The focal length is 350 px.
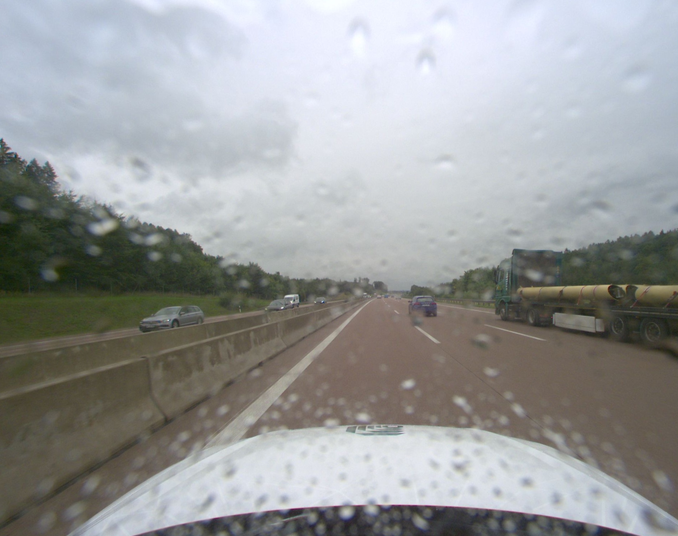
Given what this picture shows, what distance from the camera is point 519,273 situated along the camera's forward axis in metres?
16.9

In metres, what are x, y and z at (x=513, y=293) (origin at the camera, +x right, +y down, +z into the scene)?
(9.27, 1.33, 17.57)

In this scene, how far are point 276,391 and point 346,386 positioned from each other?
1.13 metres

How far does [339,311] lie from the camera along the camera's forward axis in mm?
26859

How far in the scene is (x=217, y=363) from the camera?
627 cm

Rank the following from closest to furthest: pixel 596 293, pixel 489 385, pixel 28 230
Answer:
1. pixel 489 385
2. pixel 596 293
3. pixel 28 230

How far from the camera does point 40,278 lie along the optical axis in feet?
121

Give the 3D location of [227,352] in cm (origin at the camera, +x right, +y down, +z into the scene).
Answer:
(-205, 157, 665)

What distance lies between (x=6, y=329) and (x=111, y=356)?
27.3 m

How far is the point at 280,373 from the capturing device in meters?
6.96

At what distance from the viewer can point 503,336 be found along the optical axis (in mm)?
11735

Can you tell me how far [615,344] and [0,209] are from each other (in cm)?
4745

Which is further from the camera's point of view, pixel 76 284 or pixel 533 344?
pixel 76 284

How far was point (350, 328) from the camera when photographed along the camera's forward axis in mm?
16633

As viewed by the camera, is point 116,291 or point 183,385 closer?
point 183,385

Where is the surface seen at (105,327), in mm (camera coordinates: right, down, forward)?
(-21098, 5448, 33814)

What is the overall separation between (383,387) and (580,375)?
12.1ft

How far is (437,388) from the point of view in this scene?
5.38 meters

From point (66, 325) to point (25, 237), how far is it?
9814 mm

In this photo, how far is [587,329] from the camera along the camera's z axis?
11.2 metres

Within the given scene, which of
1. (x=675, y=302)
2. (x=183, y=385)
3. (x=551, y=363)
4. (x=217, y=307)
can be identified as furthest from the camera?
(x=217, y=307)

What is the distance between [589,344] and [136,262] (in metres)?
60.2

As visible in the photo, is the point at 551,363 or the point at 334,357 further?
the point at 334,357
